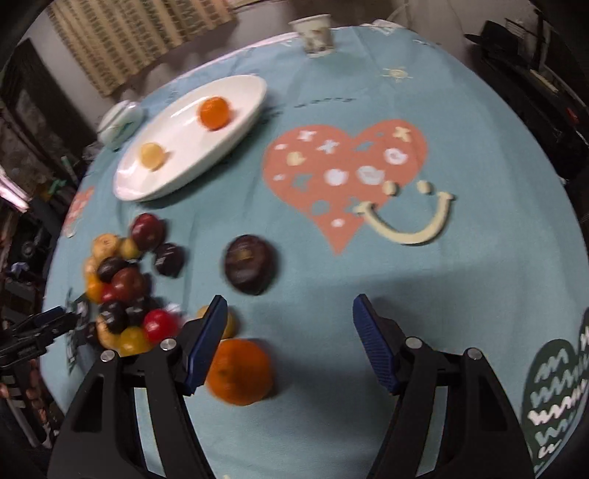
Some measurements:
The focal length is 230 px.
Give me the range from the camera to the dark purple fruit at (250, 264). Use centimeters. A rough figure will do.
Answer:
approximately 15 centimeters
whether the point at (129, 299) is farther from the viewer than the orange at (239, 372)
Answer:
yes
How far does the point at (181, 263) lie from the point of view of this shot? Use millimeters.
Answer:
approximately 191 millimeters
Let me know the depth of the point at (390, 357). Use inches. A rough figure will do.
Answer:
approximately 3 inches
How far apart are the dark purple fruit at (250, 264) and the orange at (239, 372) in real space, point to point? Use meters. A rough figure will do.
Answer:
approximately 0.07 meters
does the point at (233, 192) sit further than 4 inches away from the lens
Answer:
yes
